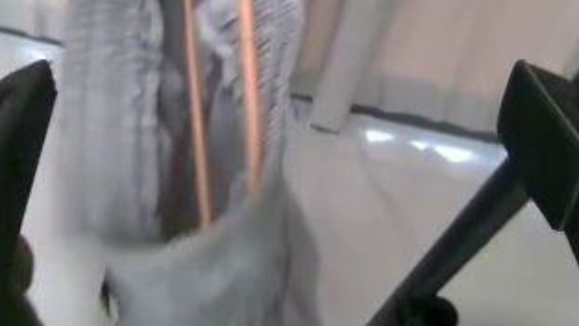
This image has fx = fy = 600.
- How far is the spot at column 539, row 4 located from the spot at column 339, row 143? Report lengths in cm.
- 52.1 cm
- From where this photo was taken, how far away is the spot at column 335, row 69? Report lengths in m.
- 1.304 m
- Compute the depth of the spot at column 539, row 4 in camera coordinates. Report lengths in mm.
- 1167 mm
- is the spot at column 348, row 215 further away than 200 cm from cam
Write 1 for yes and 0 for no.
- 0
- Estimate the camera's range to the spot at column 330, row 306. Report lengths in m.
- 1.217 m
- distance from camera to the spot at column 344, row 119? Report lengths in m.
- 1.471 m
